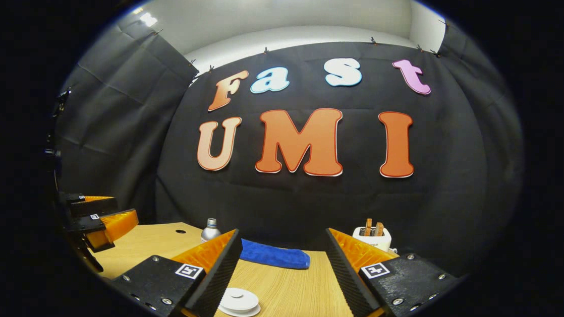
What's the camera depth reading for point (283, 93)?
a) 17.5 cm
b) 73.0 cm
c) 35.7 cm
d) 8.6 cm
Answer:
b) 73.0 cm
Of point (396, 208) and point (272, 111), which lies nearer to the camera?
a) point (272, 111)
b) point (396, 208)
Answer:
b) point (396, 208)
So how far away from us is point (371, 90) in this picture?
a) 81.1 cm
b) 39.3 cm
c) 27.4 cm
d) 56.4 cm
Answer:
d) 56.4 cm
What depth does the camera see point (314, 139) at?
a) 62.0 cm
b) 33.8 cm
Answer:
a) 62.0 cm
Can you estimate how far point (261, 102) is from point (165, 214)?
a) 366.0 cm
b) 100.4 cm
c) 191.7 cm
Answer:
b) 100.4 cm
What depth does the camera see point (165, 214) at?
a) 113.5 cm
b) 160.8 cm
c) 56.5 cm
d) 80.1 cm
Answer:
d) 80.1 cm
